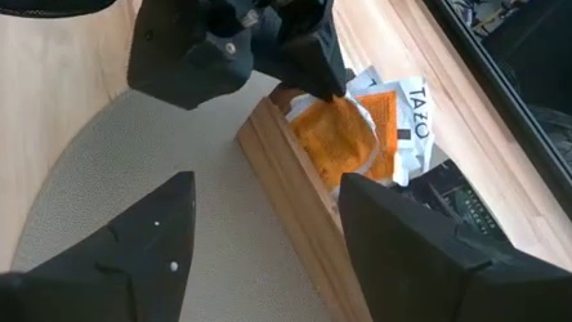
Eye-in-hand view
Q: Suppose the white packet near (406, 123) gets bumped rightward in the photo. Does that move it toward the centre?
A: no
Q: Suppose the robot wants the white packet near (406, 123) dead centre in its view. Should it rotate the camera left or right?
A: right
